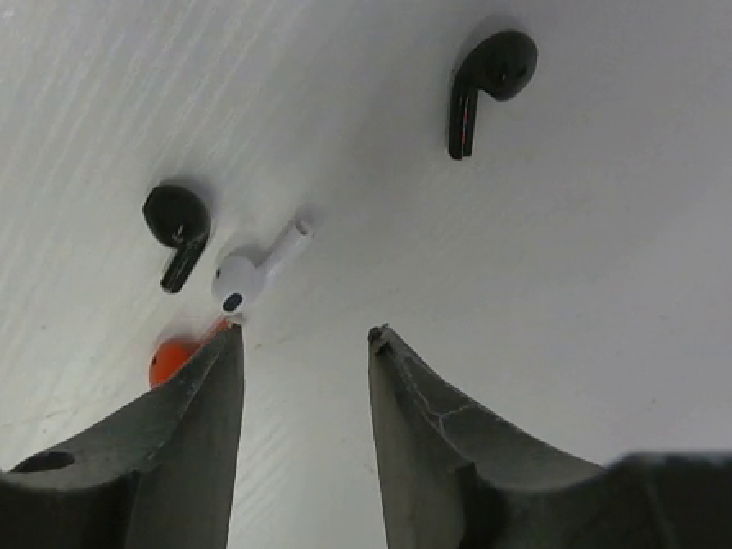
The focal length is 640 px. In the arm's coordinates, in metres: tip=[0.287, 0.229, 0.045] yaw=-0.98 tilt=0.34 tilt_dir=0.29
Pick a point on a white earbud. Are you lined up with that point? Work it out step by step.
White earbud: at (239, 281)
Where the gripper would land: (294, 264)
Offset right in the picture: about -0.015 m
Offset up in the picture: about -0.001 m
Picture right, in the arm's axes = (cos(yaw), sin(yaw)) = (cos(-0.98), sin(-0.98)) = (0.557, -0.830)
Picture up, in the arm's axes = (-sin(yaw), cos(yaw)) = (0.830, 0.557)
Move = offset right * picture right + offset up * picture up = -0.015 * (0.557, -0.830) + (-0.001) * (0.830, 0.557) = (-0.009, 0.012) m
New position = tip + move = (0.287, 0.229) + (-0.009, 0.012) = (0.278, 0.241) m
Distance to move = sqrt((-0.009)^2 + 0.012^2) = 0.015 m
Lined up (within 0.02 m)? 0.015 < 0.02, so yes
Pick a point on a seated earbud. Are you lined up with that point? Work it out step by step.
Seated earbud: at (498, 68)
Where the gripper would land: (294, 264)
Offset right in the picture: about 0.046 m
Offset up in the picture: about 0.056 m
Picture right, in the arm's axes = (cos(yaw), sin(yaw)) = (cos(-0.98), sin(-0.98)) = (0.557, -0.830)
Picture up, in the arm's axes = (-sin(yaw), cos(yaw)) = (0.830, 0.557)
Move = offset right * picture right + offset up * picture up = 0.046 * (0.557, -0.830) + 0.056 * (0.830, 0.557) = (0.072, -0.007) m
New position = tip + move = (0.287, 0.229) + (0.072, -0.007) = (0.359, 0.222) m
Distance to move = sqrt(0.072^2 + (-0.007)^2) = 0.072 m
Lined up (within 0.02 m)? 0.072 >= 0.02, so no
